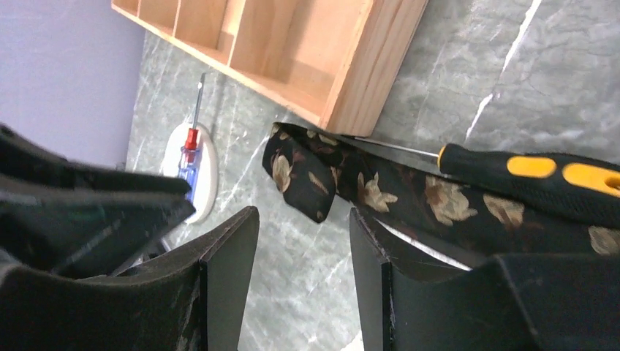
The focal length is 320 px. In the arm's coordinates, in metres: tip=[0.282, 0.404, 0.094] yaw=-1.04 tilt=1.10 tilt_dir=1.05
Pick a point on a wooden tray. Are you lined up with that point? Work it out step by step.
Wooden tray: at (313, 51)
Where the gripper would land if it went straight down: (382, 204)
Offset right in the image ≈ -0.064 m
Offset up in the image ≈ 0.115 m
Image right, in the arm's axes = (cos(yaw), sin(yaw)) = (cos(-1.04), sin(-1.04)) = (0.506, -0.862)
Image up, in the arm's axes = (-sin(yaw), cos(yaw)) = (0.862, 0.506)
Move = offset right × image right + offset up × image up = -0.064 × (0.506, -0.862) + 0.115 × (0.862, 0.506) = (0.067, 0.113) m
Target = tip + move = (0.282, 0.404) + (0.067, 0.113) = (0.349, 0.517) m
Length of the move = √(0.067² + 0.113²) = 0.131 m
Lined up (within 0.02 m)? 0.131 ≥ 0.02, so no
